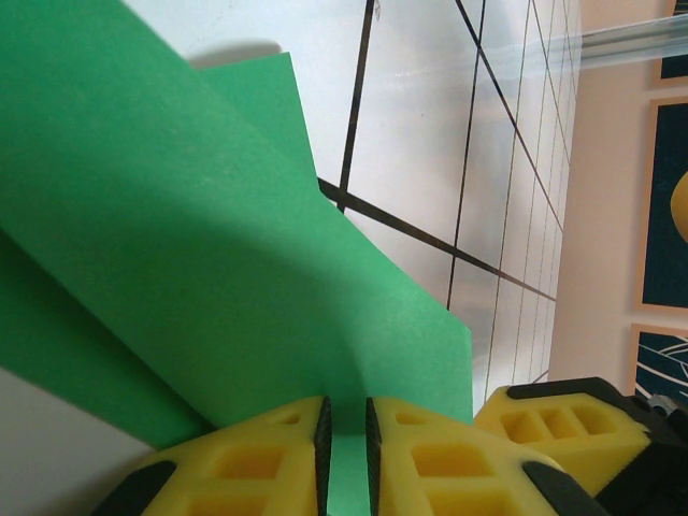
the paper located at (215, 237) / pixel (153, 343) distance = 2.0 centimeters
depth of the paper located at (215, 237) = 7.1 centimeters
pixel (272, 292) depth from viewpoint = 7.9 centimeters
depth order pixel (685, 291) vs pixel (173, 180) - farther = pixel (685, 291)
